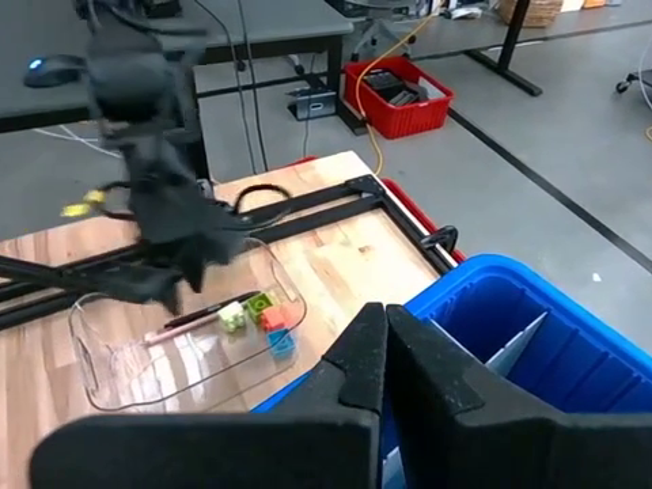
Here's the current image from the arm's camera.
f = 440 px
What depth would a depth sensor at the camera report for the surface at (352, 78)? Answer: I'd estimate 251.5 centimetres.
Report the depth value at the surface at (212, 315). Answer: Close to 65.9 centimetres.
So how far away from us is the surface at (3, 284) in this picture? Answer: It's roughly 66.2 centimetres from the lens.
